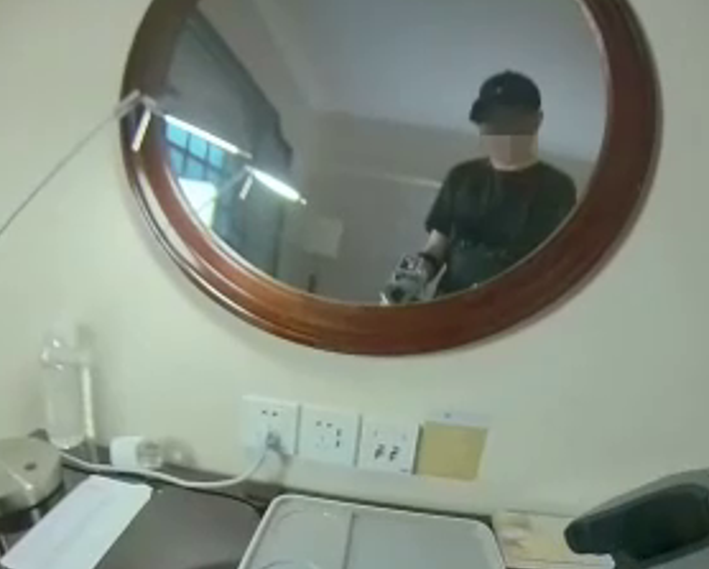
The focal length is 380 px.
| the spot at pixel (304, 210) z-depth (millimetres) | 553 |
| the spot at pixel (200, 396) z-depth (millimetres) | 591 |
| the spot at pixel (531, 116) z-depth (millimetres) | 516 |
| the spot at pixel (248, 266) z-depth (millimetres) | 560 |
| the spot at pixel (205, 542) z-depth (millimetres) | 404 |
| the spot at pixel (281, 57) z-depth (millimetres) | 554 |
